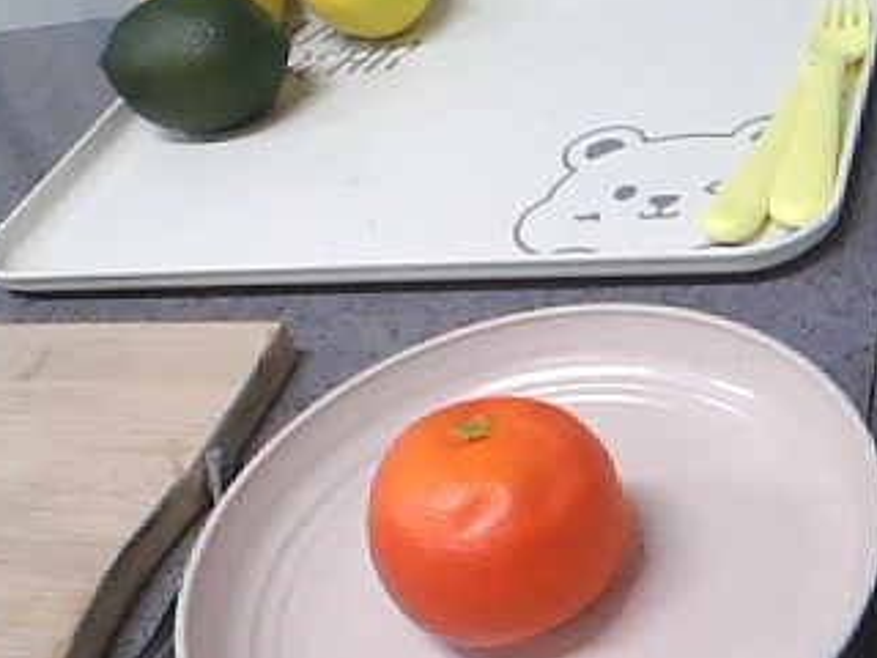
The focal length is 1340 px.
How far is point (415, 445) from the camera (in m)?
0.354
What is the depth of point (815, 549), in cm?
35.6
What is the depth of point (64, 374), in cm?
51.4
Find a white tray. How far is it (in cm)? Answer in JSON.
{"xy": [568, 86], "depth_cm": 60.2}
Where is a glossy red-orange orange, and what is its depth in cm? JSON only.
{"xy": [500, 511], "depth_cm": 33.2}
